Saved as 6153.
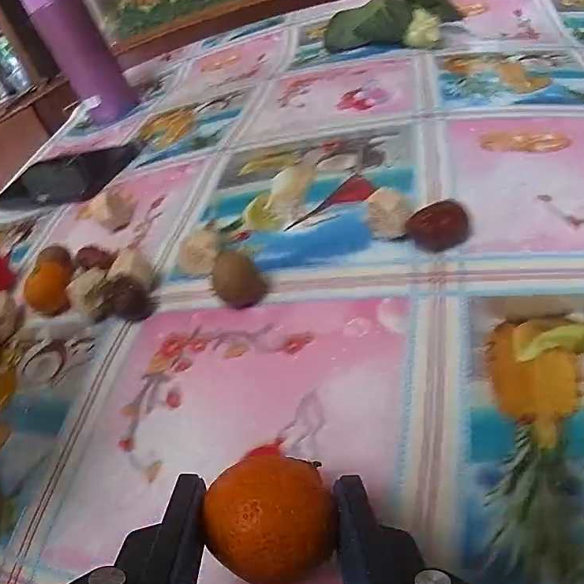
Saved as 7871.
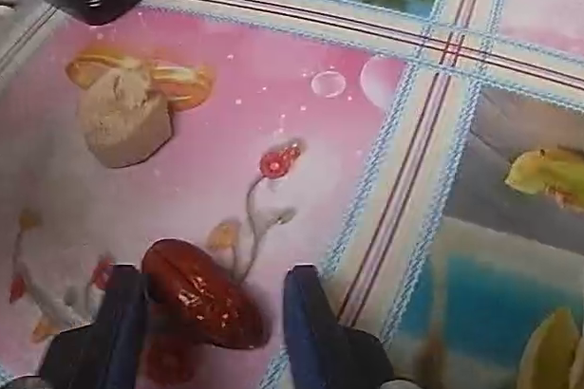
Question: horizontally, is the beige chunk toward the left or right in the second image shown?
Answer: Left.

